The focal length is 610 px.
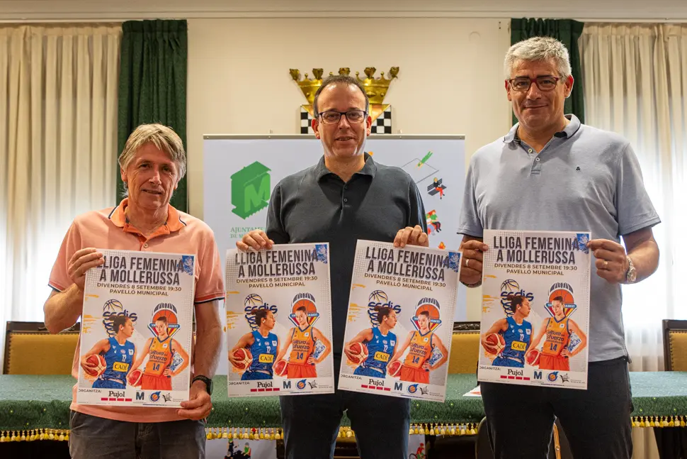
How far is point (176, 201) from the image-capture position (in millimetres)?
4977

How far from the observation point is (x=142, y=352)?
183 cm

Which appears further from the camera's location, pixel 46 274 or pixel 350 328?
pixel 46 274

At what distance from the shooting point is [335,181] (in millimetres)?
2133

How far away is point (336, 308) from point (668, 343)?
9.76 ft

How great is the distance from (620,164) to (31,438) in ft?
9.39

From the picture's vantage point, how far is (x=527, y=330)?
1871mm

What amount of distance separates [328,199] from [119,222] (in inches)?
26.9

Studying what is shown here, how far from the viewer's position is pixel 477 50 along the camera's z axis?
519cm

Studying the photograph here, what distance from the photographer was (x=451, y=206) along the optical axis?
15.1 feet

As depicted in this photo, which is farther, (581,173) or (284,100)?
(284,100)

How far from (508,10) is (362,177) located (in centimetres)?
370

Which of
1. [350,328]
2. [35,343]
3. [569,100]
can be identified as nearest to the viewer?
[350,328]

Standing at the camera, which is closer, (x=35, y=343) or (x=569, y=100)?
(x=35, y=343)

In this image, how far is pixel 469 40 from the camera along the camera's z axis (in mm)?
5195

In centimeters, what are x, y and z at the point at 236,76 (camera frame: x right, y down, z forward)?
(-90, -129, 517)

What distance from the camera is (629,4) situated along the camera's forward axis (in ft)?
16.8

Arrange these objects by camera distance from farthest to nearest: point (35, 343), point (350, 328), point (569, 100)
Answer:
point (569, 100) > point (35, 343) > point (350, 328)

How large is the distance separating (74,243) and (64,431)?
59.1 inches

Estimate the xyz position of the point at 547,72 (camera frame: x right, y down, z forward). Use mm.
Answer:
(648, -496, 1940)

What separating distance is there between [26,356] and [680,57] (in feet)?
18.2

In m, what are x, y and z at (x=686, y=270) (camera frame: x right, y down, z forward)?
(2.84, 0.34, 5.06)

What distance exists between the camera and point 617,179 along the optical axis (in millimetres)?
1934
